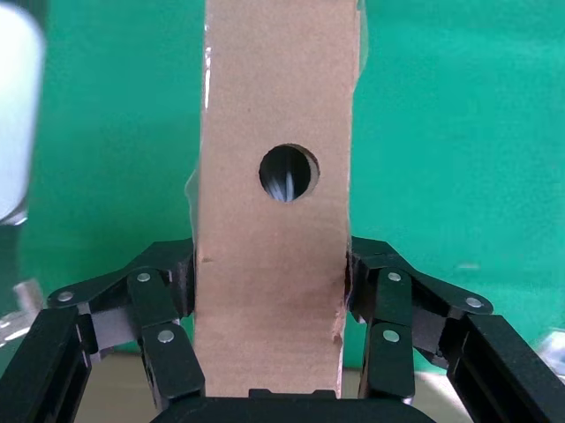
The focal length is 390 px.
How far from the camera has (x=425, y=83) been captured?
42.6cm

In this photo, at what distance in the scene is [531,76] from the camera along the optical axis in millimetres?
434

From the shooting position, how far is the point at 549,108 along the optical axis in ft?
1.43

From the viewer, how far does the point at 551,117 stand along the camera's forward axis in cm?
43.6
